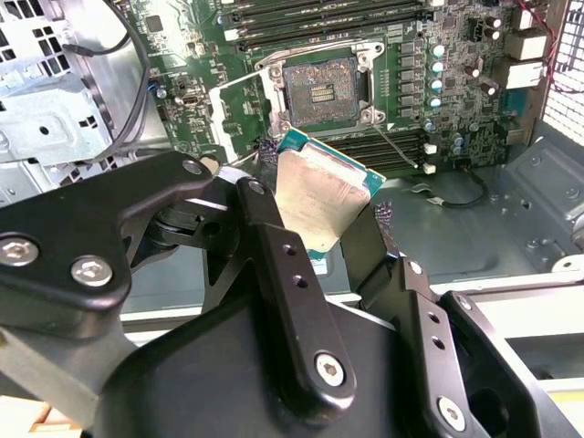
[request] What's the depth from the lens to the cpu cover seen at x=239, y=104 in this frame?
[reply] about 0.310 m
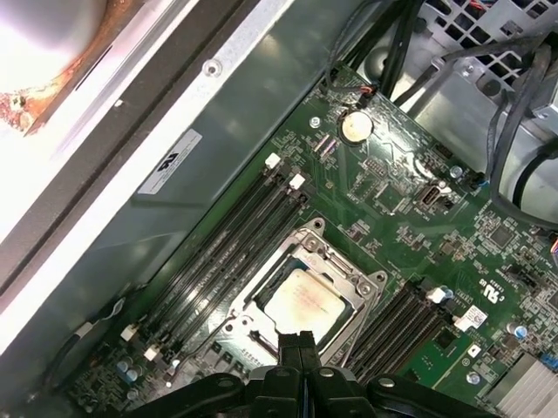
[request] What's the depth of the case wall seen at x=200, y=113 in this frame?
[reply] about 0.090 m
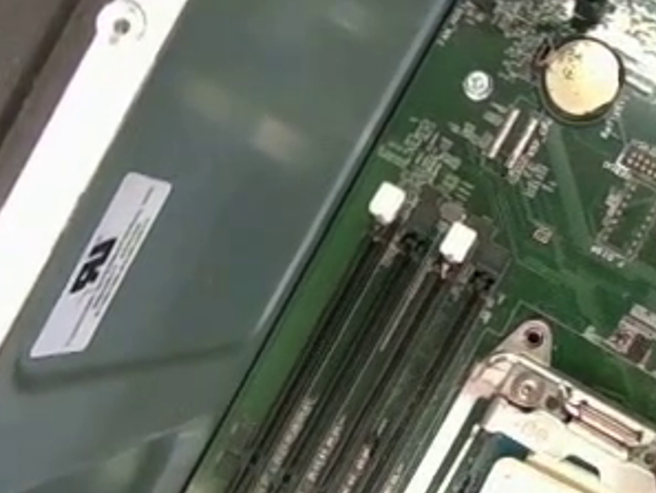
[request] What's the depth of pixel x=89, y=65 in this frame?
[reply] about 0.095 m
